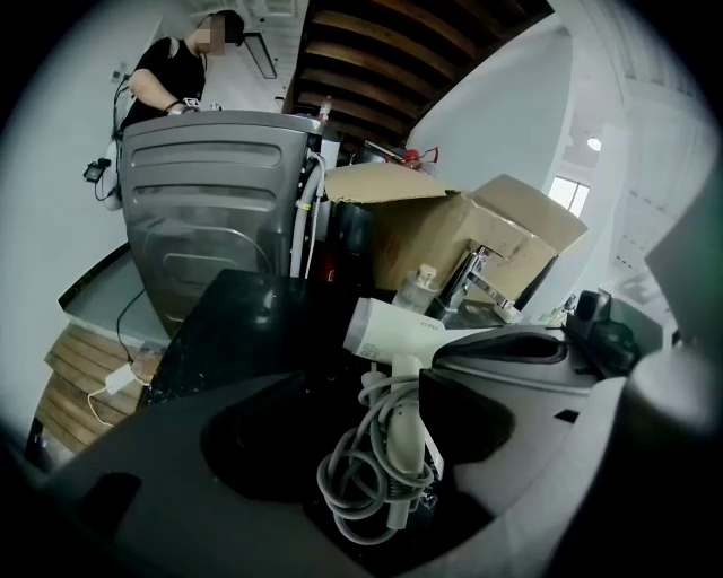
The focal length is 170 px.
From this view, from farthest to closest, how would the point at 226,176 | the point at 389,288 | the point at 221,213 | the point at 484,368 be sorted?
the point at 389,288 → the point at 221,213 → the point at 226,176 → the point at 484,368

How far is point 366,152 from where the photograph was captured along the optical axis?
1.053 m

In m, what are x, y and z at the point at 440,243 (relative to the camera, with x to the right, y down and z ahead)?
(0.176, -0.104, 0.365)

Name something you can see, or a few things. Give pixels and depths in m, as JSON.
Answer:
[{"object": "dryer", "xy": [401, 333], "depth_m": 0.184}, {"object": "cardboard box", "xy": [452, 237], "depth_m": 0.339}, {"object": "grey washing machine", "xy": [215, 191], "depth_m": 0.274}]

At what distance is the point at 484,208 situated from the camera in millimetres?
294

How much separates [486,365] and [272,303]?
0.274m

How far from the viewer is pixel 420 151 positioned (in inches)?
57.44

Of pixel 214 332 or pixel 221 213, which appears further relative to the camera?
pixel 221 213

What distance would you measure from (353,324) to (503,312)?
0.556 meters

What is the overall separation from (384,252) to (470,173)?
39.44 inches

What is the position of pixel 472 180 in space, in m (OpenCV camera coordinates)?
(0.742, -0.739, 0.924)

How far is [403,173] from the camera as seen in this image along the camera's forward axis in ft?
1.321

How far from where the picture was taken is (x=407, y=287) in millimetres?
300

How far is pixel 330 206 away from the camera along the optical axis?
1.129m

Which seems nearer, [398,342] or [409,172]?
[398,342]

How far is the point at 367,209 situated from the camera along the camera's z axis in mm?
1178

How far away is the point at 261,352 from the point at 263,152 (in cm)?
37.2

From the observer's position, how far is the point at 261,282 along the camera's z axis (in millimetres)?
277
